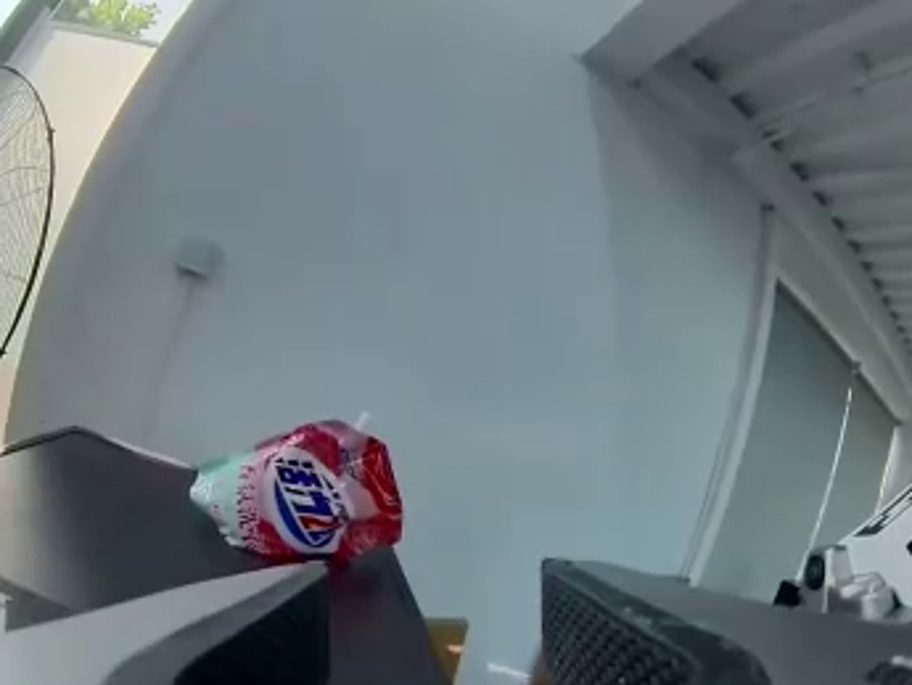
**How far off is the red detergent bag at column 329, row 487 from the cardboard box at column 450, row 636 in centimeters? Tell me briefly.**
Straight line: 87.5 cm.

